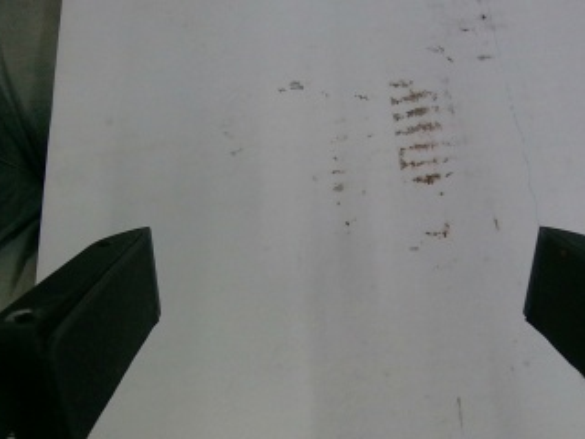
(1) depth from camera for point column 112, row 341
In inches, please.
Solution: About 3.0 inches.
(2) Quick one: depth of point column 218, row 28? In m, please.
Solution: Maybe 0.271 meters.
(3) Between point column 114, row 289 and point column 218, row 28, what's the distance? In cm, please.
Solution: My estimate is 24.3 centimeters.
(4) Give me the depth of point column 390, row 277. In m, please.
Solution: I'd say 0.227 meters.
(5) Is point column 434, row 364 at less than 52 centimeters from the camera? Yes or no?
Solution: Yes.
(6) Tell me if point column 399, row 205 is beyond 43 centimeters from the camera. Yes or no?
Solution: No.
